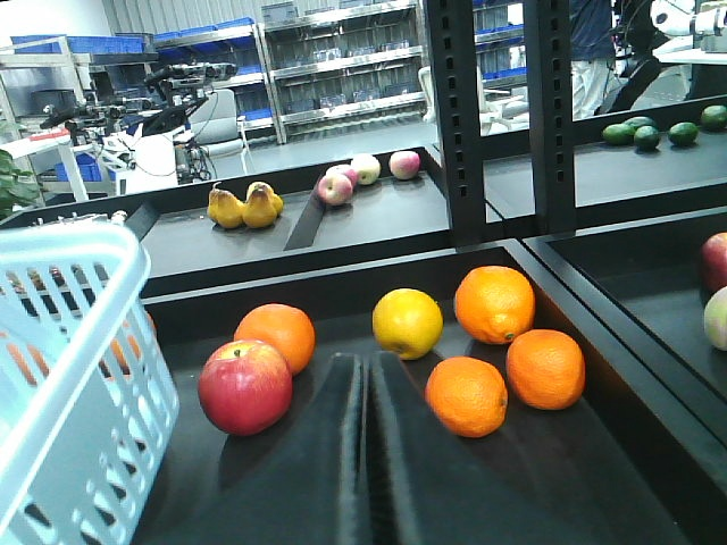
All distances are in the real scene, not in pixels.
So how far is point column 420, row 160 from point column 512, row 282? No need to be exact. Tell me briefly.
Answer:
Roughly 78 cm in a straight line.
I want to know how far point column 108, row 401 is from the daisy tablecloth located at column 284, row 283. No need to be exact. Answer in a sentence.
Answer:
I can't spot any daisy tablecloth.
